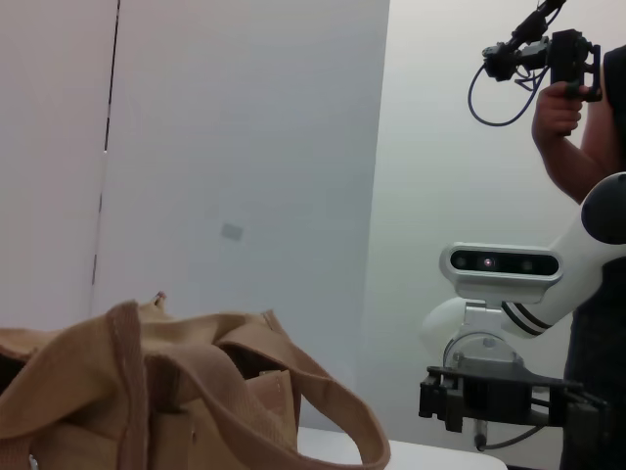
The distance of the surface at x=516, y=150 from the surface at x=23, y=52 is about 123.3 centimetres.
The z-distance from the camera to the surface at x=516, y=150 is 157.3 centimetres.
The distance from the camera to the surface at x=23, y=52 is 71.7 centimetres.
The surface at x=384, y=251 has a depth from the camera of 160.0 centimetres.
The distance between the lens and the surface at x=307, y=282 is 88.8 centimetres.
